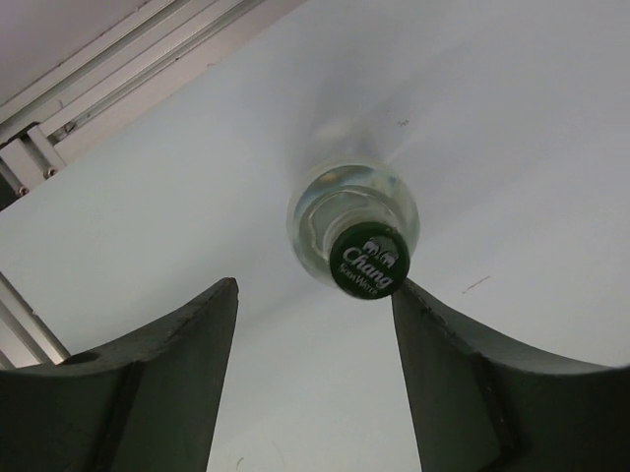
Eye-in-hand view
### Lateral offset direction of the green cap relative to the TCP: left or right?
Right.

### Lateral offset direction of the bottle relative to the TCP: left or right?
Right.

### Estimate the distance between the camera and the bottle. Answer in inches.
About 5.0 inches.

